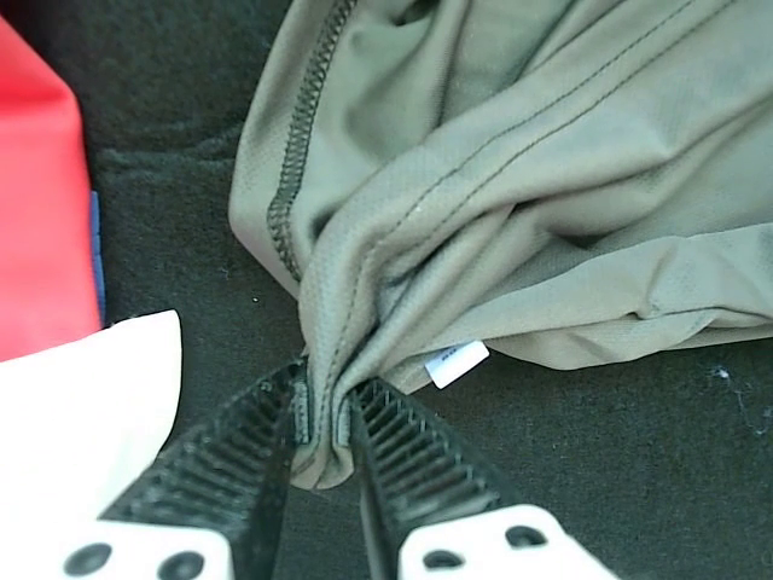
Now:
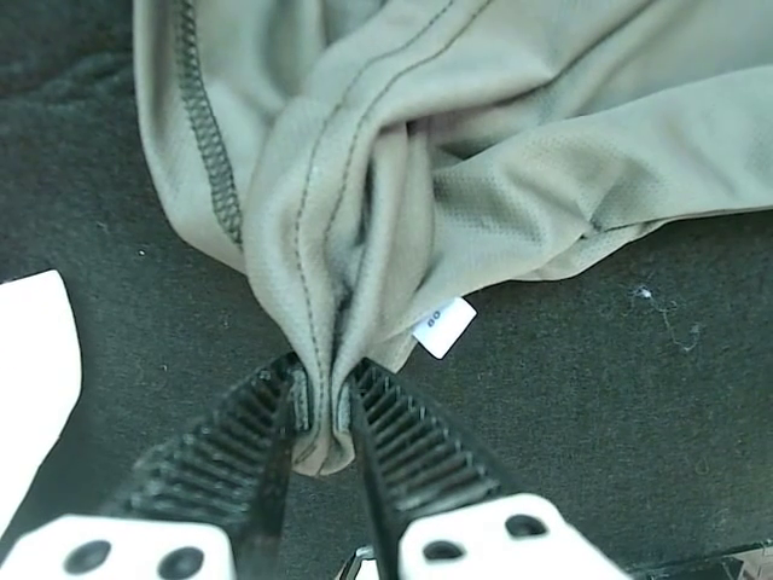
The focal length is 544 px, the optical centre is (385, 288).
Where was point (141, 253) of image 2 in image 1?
[255, 300]
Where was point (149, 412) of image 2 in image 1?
hidden
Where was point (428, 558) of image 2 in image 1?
on the gripper
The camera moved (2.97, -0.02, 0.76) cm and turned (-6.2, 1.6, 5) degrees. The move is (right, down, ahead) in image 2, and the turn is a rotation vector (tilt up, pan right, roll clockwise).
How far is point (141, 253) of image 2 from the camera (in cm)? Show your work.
Same point in image 1: (255, 300)
Lens distortion: small
Corrected for the turn = (255, 300) rotated by (6.2, -1.6, -5) degrees = (237, 253)
Parallax in x = 237 - 141 = 96 px
Pixels from centre = 237 - 385 = -148 px
Depth = (focal length × move right - pixels from centre × move ahead) / parallax = (544 × 2.97 - (-148) × 0.76) / 96 = (1615.68 - (-112.48)) / 96 = 1728.16 / 96 = 18.0 cm
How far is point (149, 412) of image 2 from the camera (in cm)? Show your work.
Same point in image 1: hidden, so can't triangulate
Depth ≈ 20.4 cm
